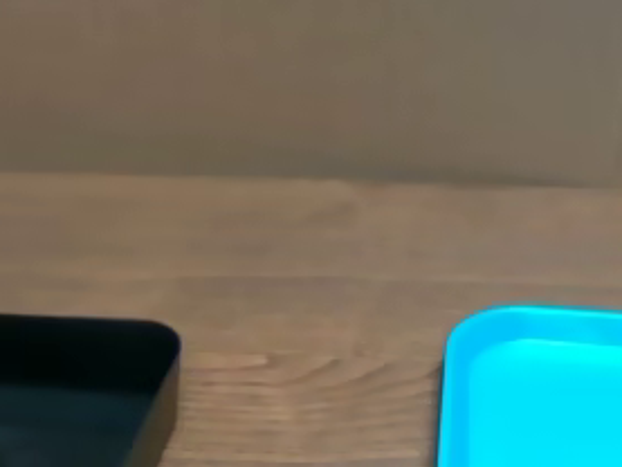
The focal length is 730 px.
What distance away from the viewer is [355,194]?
1.966 feet

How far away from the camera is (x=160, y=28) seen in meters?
0.598

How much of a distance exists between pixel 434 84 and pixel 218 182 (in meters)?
0.196

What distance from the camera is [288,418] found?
359 millimetres

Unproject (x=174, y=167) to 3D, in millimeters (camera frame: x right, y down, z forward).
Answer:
(-120, -57, 658)

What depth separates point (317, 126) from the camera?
611mm

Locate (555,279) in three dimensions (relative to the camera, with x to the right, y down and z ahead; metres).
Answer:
(0.160, 0.030, 0.466)

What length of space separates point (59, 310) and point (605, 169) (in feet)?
1.403

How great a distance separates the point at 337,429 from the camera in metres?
0.350

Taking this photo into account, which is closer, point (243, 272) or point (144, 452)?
point (144, 452)

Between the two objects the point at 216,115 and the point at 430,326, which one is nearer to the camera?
the point at 430,326

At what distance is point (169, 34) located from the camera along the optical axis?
0.600 meters

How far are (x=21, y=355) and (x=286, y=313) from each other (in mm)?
149

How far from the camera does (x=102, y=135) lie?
2.151ft

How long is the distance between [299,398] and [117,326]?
0.098 meters

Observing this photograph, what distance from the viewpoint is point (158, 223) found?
563 millimetres

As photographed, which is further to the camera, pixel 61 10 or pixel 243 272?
pixel 61 10

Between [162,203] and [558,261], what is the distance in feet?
1.016

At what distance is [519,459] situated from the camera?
324 mm

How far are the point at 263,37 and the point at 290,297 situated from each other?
0.761 feet

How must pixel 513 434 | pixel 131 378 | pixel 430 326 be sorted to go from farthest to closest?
pixel 430 326, pixel 131 378, pixel 513 434

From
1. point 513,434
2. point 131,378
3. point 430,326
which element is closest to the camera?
point 513,434

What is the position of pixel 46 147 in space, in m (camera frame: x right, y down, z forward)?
(-0.237, -0.076, 0.674)
